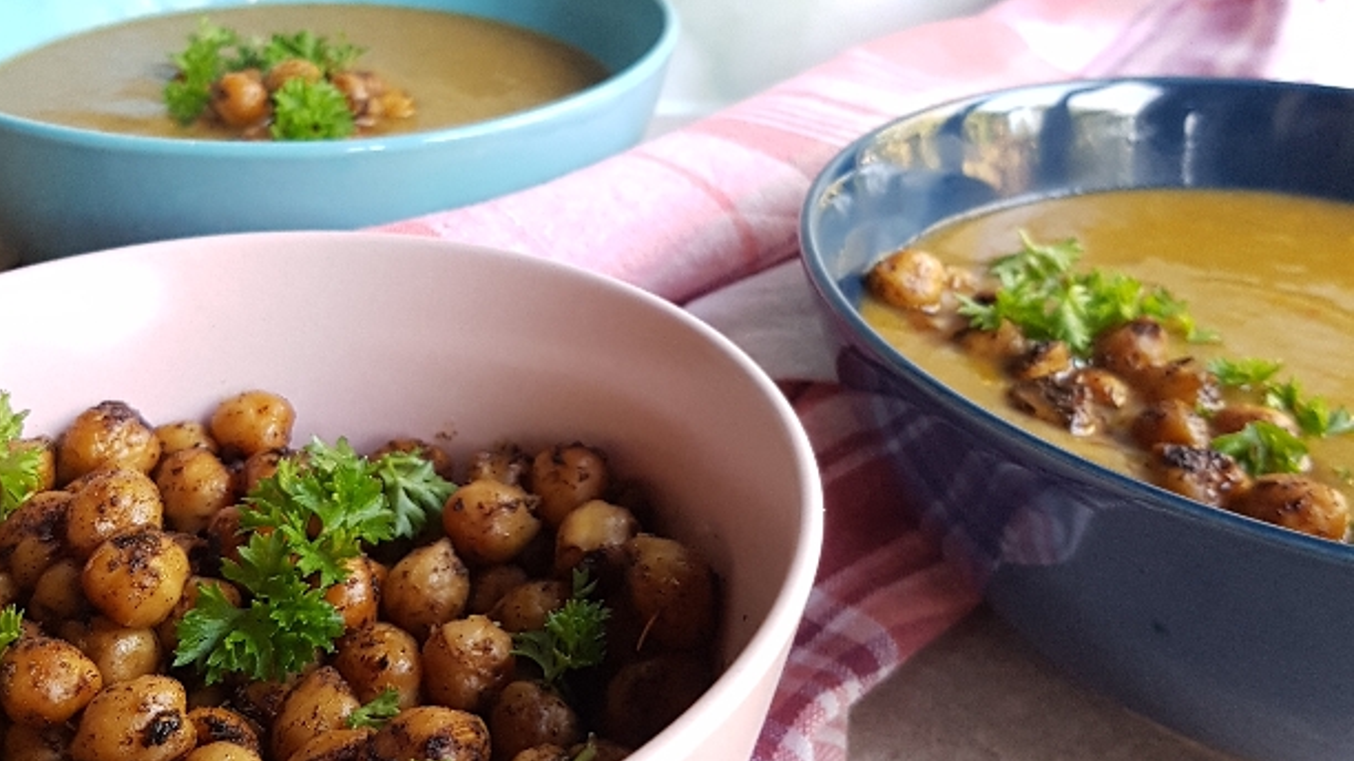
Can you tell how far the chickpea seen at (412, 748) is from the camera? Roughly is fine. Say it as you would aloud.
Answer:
Two hundred seventy-three millimetres.
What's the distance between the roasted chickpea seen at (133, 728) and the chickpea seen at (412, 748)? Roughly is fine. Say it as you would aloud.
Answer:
Thirty-three millimetres.
